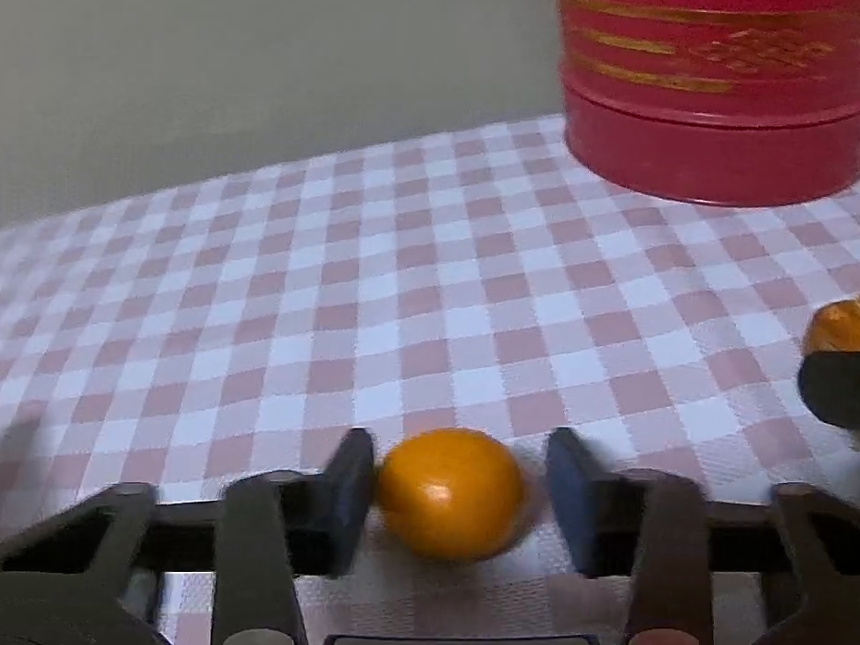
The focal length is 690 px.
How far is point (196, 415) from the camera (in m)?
0.206
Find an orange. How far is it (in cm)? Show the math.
Pixel: (449, 490)
Opposite edges: (450, 427), (450, 560)
Size in pixels = 560 − 427 = 133 px
Physical size ≈ 2.8 cm
Distance from the camera = focal length × physical size ÷ size in pixels = 690 × 2.8 ÷ 133 = 14.5 cm
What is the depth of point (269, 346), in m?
0.231
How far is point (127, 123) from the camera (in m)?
0.377
